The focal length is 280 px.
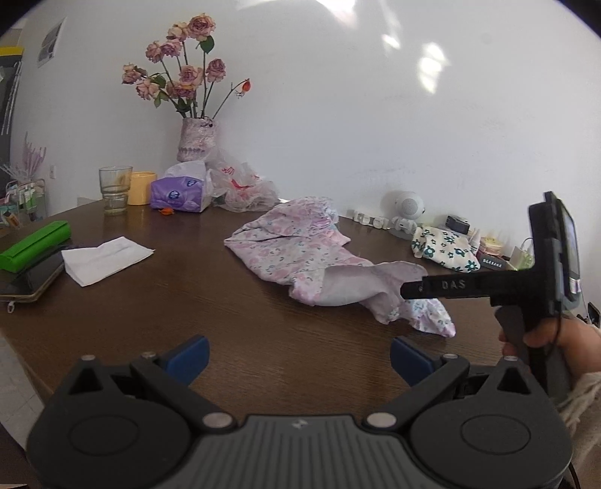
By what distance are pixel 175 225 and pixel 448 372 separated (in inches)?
21.84

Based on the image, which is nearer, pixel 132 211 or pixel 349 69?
pixel 132 211

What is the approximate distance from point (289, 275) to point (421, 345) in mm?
190

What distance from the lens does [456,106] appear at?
616mm

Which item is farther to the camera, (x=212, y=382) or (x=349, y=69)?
(x=349, y=69)

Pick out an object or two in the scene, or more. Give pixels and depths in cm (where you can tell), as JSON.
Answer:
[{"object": "green box", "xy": [36, 245]}, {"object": "crumpled pink floral garment", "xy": [297, 245], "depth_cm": 45.1}, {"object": "glass", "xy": [115, 190]}, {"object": "purple tissue pack", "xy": [180, 194], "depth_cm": 58.3}, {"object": "plastic bag", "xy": [244, 188]}, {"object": "brown table", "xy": [188, 301], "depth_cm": 30.9}]

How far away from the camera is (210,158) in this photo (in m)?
0.715

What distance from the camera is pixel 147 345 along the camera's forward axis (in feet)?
0.763

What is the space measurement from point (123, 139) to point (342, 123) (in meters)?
0.935

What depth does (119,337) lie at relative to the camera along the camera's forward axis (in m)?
0.229

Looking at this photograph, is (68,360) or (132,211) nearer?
(68,360)

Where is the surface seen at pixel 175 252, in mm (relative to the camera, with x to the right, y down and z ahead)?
(-199, -30, 412)

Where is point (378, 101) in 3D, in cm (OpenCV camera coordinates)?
(22.6, -49.1, 67.8)

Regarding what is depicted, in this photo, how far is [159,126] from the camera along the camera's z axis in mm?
883

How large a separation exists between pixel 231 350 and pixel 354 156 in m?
0.691

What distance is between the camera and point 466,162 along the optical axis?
67.2cm

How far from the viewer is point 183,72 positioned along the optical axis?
1.892 ft

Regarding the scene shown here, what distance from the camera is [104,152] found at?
39.09 inches
